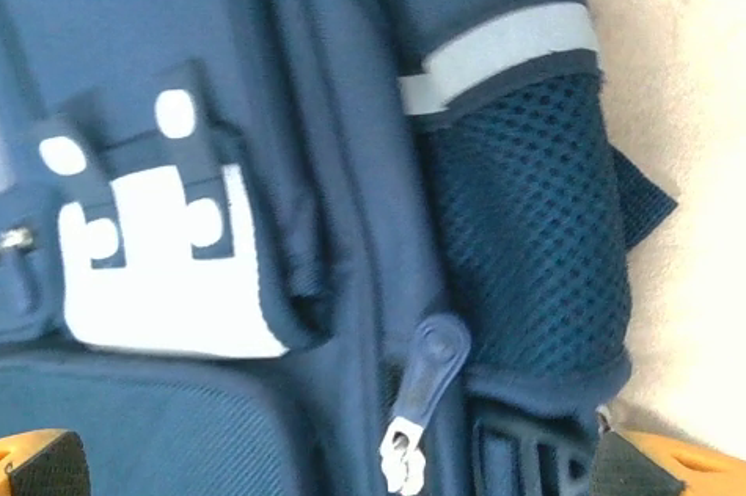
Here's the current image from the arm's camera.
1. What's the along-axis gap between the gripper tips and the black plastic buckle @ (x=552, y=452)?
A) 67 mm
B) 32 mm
B
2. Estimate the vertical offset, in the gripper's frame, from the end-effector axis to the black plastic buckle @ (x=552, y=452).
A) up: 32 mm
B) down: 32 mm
B
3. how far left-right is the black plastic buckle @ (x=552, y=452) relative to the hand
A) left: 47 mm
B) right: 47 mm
B
